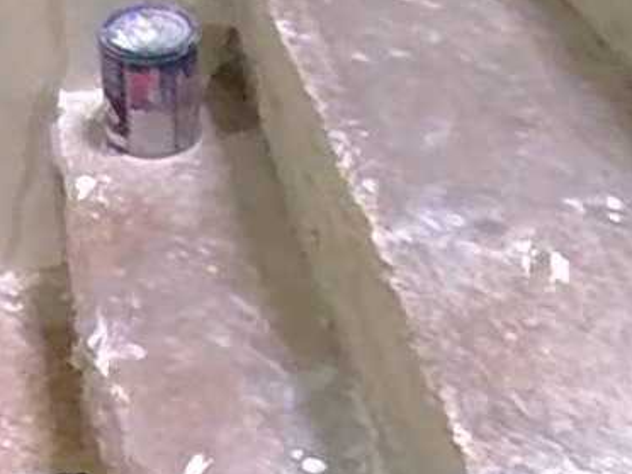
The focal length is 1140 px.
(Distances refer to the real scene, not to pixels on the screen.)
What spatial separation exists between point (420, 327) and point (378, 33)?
0.303 meters

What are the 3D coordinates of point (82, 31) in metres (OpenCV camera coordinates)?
(-0.253, -0.223, 1.218)

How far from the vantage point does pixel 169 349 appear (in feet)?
3.329

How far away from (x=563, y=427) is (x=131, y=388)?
442 millimetres

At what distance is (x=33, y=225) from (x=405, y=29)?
2.087 ft

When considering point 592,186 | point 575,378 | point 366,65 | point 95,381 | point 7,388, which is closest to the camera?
point 575,378

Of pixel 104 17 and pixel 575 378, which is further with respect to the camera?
pixel 104 17

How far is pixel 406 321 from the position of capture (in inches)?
29.46

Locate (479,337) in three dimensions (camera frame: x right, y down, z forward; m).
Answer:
(0.103, 0.063, 0.725)

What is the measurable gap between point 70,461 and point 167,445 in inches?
13.32

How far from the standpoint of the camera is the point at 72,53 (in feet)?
4.037

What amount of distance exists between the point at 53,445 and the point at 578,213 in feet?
2.294

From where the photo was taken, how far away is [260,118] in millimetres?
1203

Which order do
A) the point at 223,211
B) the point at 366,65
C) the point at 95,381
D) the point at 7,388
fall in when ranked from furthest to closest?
1. the point at 7,388
2. the point at 223,211
3. the point at 95,381
4. the point at 366,65

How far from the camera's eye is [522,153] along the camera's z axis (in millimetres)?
826

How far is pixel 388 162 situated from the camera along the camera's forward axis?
822 mm

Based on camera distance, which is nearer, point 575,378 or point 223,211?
point 575,378

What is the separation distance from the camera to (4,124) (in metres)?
1.307

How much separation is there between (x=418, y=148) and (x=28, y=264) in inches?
29.02

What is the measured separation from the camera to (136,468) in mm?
937

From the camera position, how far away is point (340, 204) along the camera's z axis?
0.873 metres

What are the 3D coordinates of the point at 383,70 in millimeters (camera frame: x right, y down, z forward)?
(53, -131, 900)

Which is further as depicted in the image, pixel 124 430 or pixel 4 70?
pixel 4 70
